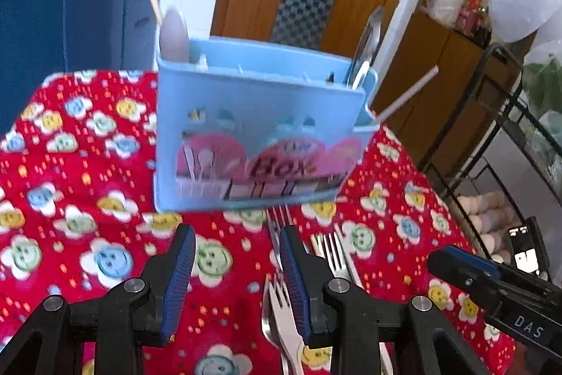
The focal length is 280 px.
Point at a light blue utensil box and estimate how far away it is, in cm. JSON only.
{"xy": [259, 130], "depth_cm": 18.8}
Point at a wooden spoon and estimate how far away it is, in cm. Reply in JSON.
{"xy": [173, 35], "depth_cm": 14.0}
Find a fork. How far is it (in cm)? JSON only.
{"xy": [282, 321], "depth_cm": 16.7}
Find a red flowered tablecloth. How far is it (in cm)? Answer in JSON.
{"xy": [73, 212], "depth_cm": 21.4}
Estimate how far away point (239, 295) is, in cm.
18.9
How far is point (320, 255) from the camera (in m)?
0.226
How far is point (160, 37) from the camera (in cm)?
14.6
